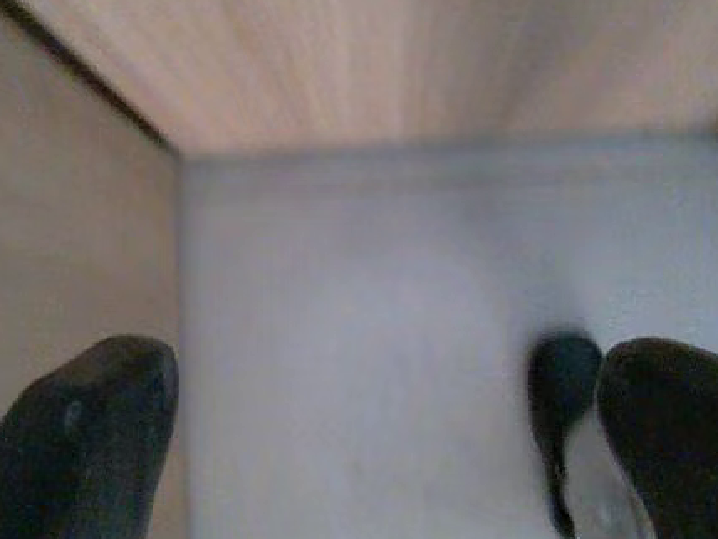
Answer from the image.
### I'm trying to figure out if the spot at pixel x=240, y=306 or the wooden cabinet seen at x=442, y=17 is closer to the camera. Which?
The wooden cabinet seen at x=442, y=17.

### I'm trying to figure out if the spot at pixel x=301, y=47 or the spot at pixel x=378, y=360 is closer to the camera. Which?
The spot at pixel x=301, y=47.

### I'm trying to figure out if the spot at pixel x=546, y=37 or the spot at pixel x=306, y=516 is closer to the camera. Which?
The spot at pixel x=546, y=37.

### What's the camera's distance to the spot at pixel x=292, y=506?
63.2 cm.

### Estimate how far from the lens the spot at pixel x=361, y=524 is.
62.6 cm.

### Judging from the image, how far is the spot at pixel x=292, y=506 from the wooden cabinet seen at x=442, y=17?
45.1 cm.

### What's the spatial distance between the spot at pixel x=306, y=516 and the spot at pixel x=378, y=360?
16.3 cm.

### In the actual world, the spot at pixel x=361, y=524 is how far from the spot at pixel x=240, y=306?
23.5 cm.

